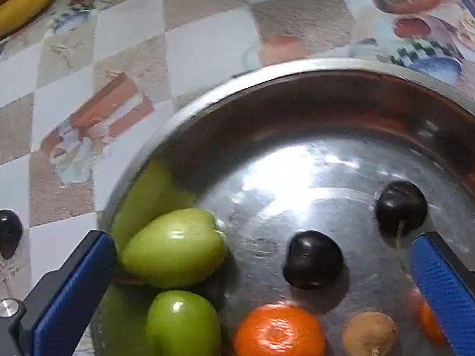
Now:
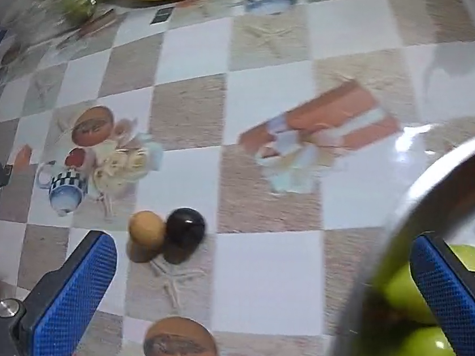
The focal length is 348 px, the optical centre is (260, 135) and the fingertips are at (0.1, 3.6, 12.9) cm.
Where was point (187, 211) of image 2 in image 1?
[4, 212]
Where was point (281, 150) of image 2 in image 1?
[66, 148]
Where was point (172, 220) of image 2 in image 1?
out of view
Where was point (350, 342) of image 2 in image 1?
[103, 312]
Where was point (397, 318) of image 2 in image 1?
[141, 285]
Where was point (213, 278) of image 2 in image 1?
[30, 266]
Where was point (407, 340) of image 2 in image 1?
[151, 306]
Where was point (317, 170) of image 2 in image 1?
[91, 160]
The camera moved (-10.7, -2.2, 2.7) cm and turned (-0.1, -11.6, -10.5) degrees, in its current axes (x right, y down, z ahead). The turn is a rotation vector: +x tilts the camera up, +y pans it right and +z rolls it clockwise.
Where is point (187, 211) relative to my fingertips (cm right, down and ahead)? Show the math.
Same point in image 1: (4, 212)
Lens distortion: too large to triangulate
Depth ≈ 20.6 cm
Right of the camera ≈ -4.5 cm
Down from the camera ≈ 4.7 cm
Offset = (right, down, depth) − fingertips = (-4.5, 4.7, 20.6) − (0.1, 3.6, 12.9) = (-4.6, 1.1, 7.7) cm
Between the fingers? no
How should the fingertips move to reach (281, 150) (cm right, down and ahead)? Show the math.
Same point in image 1: (66, 148)
Lens distortion: too large to triangulate
Depth ≈ 22.5 cm
Right of the camera = (x − centre x) × depth ÷ focal length = (281 − 260) × 22.5 ÷ 348 = 1.4 cm
Down from the camera = (y − centre y) × depth ÷ focal length = (150 − 135) × 22.5 ÷ 348 = 1.0 cm
Offset = (right, down, depth) − fingertips = (1.4, 1.0, 22.5) − (0.1, 3.6, 12.9) = (1.3, -2.6, 9.6) cm
Between the fingers? no
